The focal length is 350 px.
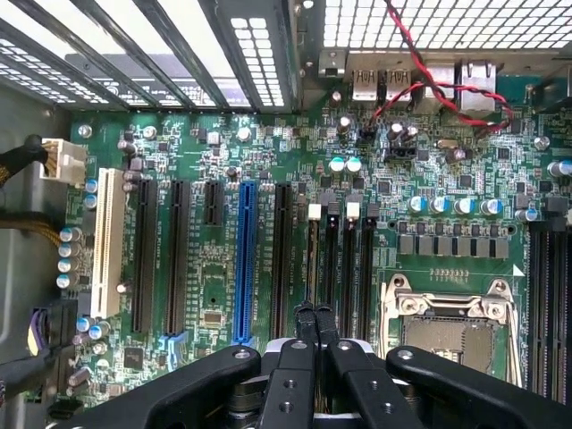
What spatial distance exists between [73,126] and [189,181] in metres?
0.084

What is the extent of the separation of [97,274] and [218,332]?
76 mm

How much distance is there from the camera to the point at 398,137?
0.201 metres

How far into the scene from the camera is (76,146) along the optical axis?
0.206 meters

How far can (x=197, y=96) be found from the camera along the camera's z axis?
19.2 cm

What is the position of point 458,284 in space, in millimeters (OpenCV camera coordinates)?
(98, 37, 197)

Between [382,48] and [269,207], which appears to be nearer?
[382,48]

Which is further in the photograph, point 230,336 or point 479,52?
point 230,336

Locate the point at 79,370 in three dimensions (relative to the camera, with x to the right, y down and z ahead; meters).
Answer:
(-0.124, 0.091, 0.209)

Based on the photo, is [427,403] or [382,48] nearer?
[427,403]

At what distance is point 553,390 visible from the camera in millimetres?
190

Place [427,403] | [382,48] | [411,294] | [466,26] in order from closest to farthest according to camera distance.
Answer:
[427,403]
[466,26]
[382,48]
[411,294]

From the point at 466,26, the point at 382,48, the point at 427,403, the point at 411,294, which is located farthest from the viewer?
the point at 411,294

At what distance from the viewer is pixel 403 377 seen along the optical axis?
0.098 meters

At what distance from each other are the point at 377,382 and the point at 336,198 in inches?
5.07

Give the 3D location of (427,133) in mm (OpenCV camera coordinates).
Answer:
(82, -49, 202)

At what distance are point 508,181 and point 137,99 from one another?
8.51 inches

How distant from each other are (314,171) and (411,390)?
0.439ft

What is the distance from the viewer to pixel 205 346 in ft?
0.681

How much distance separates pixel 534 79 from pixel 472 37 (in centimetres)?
6.2

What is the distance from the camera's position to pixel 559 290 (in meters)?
0.191

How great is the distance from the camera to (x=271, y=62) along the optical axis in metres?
0.144

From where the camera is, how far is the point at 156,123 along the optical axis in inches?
8.41
